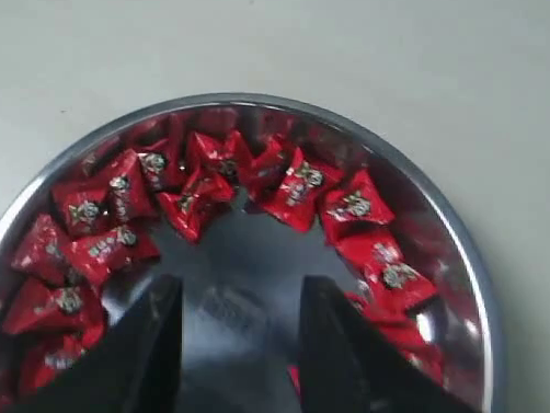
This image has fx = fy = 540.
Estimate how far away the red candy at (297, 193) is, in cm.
29.3
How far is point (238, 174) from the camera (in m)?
0.294
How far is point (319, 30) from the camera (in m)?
0.373
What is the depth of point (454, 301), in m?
0.245
